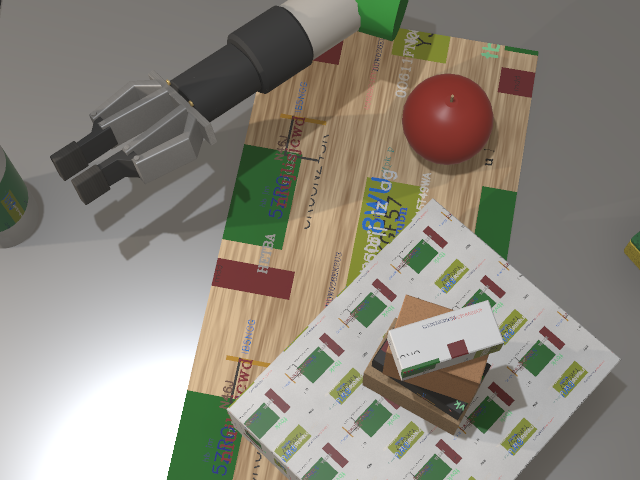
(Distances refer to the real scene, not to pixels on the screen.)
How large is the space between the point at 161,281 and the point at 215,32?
243 mm

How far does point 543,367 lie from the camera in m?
0.952

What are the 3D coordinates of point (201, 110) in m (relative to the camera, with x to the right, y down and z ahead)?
(-0.091, -0.100, 0.953)

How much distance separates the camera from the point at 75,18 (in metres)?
1.144

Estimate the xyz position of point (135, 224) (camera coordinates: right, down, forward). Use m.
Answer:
(-0.161, -0.014, 1.078)

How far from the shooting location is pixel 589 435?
1015mm

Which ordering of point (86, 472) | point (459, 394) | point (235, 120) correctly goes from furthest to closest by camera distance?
point (235, 120)
point (86, 472)
point (459, 394)

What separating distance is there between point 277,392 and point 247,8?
38.8 centimetres

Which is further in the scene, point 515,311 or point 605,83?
point 605,83

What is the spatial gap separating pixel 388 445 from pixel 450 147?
0.857ft

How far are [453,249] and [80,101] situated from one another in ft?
1.224

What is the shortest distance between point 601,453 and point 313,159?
35.1 cm

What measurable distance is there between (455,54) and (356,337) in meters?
0.310

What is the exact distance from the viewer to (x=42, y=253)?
107.0cm

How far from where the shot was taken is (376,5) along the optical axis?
0.984 meters

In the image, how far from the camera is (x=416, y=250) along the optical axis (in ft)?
3.228

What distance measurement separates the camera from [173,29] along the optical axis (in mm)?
1139

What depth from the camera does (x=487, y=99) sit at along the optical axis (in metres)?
1.051

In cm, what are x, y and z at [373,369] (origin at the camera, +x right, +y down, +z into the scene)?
(3.9, 9.5, 90.8)

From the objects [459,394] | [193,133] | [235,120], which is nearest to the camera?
[459,394]

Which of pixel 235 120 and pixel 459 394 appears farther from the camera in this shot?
pixel 235 120

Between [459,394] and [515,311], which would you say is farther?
[515,311]

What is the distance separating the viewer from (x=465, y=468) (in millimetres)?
928
